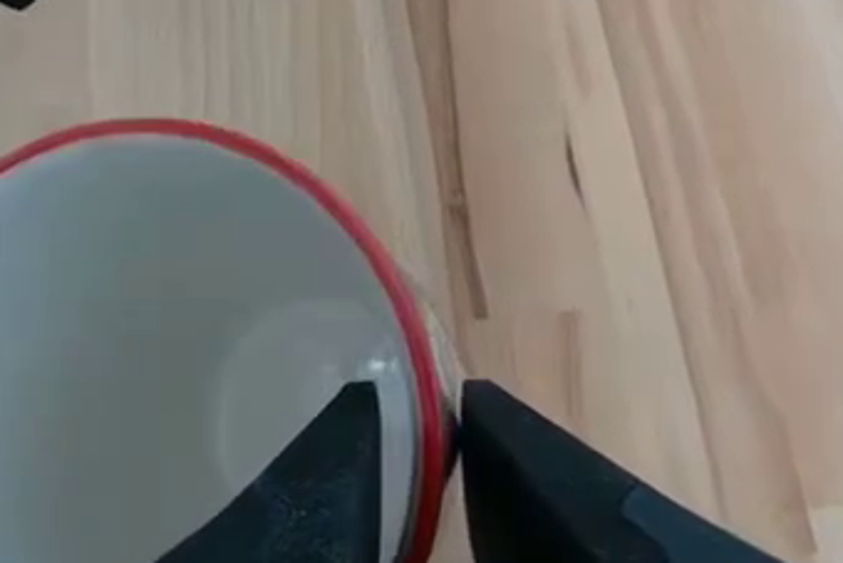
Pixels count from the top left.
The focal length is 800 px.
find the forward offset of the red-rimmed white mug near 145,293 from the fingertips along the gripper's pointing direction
1.1 inches
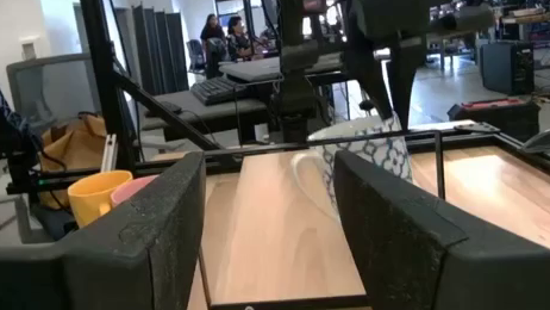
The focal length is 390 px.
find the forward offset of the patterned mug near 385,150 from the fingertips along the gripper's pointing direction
6.8 inches
